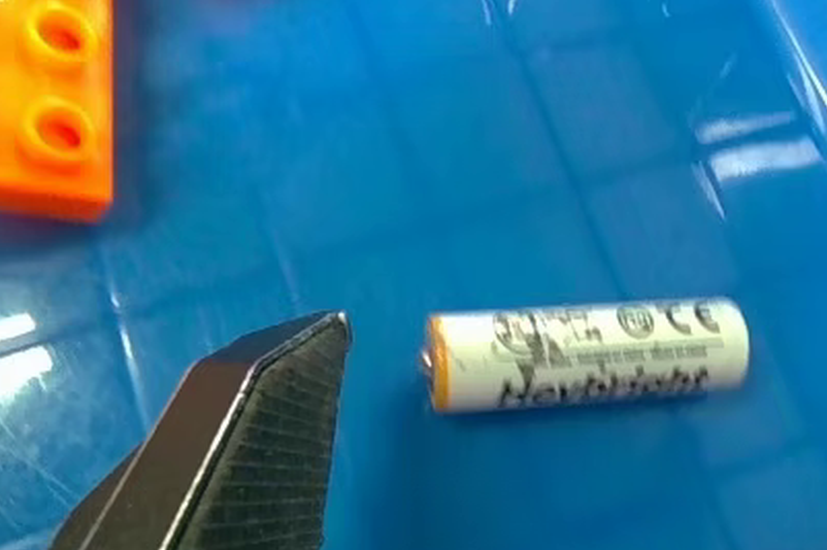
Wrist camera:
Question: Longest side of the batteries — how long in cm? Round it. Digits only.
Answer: 5

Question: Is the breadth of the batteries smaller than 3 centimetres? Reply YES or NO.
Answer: YES

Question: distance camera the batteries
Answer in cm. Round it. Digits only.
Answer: 11

